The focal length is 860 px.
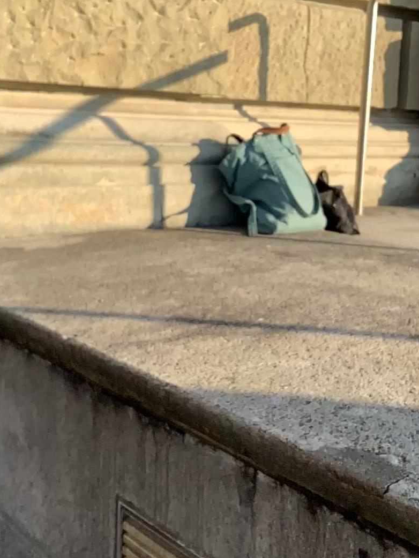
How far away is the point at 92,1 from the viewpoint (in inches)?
107

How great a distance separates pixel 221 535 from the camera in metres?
1.50

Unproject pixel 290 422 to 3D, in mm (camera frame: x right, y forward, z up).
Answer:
(110, 1183, -196)

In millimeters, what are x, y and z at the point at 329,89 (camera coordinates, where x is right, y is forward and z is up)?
(574, 4027, 903)

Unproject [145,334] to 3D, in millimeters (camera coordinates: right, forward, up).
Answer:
(-118, 1604, -102)

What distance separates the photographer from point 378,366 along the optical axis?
1.41 m

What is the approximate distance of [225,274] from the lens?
81.6 inches

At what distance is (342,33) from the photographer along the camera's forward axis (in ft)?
13.2

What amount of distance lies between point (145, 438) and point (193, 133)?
5.37 ft

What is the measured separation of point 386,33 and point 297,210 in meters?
1.76

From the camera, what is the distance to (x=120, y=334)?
1614 mm

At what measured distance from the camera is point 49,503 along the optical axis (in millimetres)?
2010

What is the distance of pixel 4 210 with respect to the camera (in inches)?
98.8

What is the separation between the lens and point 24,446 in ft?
6.83

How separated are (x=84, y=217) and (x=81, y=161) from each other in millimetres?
180
